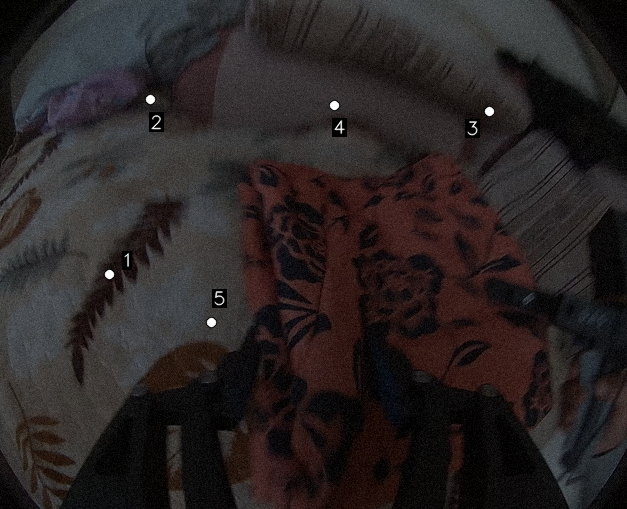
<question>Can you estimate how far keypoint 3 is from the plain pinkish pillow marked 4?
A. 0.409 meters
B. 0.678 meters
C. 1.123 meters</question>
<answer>A</answer>
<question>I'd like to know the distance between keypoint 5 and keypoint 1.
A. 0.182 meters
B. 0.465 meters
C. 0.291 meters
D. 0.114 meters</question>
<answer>D</answer>
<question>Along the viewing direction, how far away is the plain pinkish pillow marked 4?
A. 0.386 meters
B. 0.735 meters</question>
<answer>A</answer>
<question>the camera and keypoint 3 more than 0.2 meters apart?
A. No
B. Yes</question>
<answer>B</answer>
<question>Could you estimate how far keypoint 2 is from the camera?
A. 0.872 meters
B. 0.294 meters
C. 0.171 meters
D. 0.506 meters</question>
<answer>B</answer>
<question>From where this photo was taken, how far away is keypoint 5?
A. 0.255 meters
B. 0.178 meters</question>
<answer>B</answer>
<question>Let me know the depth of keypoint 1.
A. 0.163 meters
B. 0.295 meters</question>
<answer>A</answer>
